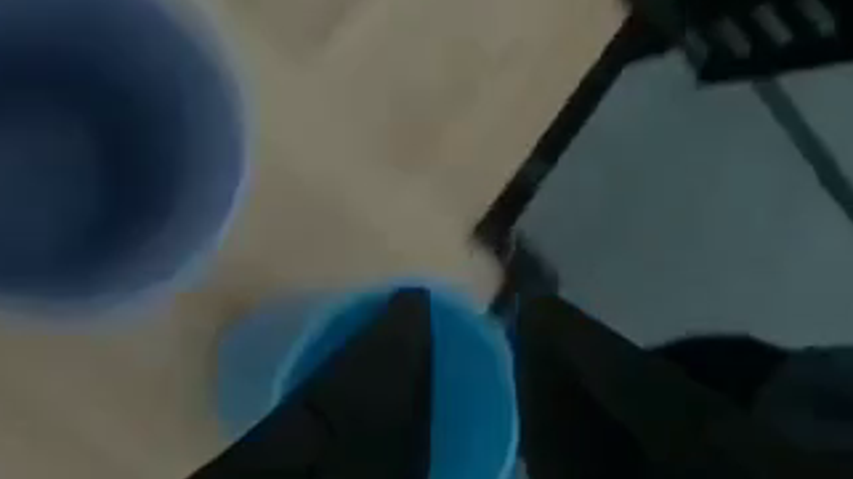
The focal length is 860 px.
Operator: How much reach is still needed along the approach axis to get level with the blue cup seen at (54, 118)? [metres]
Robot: 0.187 m
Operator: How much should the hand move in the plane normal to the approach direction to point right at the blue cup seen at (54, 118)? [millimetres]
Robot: 127 mm to the left, then 24 mm down
